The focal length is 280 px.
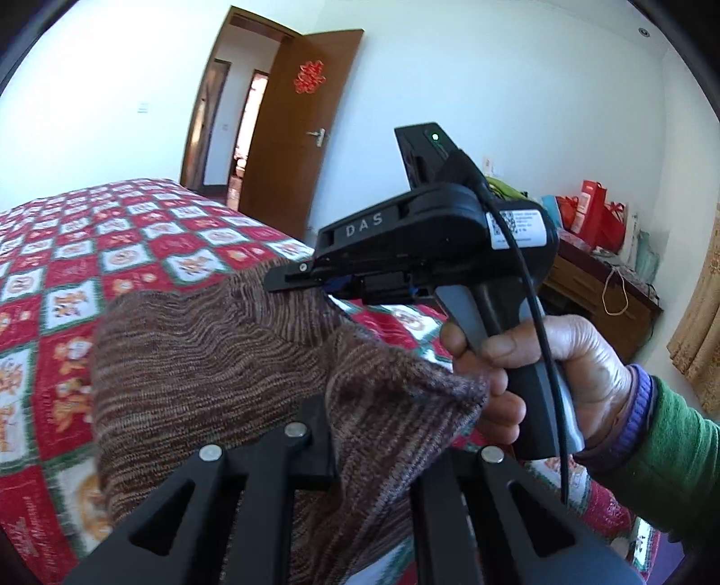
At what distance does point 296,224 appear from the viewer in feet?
7.318

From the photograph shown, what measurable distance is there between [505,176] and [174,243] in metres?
1.600

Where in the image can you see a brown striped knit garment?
(203,360)

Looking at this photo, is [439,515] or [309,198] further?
[309,198]

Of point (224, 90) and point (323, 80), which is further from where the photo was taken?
point (224, 90)

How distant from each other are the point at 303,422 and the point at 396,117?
6.602ft

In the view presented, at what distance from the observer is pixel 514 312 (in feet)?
0.398

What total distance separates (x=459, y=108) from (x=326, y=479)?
1898mm

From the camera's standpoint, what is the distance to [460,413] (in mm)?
75

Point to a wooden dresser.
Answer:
[603,288]

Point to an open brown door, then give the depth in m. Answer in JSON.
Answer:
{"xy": [297, 131], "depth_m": 1.940}

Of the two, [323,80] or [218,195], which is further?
[218,195]

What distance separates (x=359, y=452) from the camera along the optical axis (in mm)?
75

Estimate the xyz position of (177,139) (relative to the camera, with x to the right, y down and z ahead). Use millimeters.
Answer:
(-1328, -1273, 1501)

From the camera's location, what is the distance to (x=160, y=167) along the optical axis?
1.506 meters

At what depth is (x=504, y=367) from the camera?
4.58 inches

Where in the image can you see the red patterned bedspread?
(68, 252)

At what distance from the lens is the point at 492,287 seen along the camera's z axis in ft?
0.416

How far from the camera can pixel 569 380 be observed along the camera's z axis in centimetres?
11.9

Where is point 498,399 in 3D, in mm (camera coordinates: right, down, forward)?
(73, 46, 117)

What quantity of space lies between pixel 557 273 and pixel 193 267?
1.219m
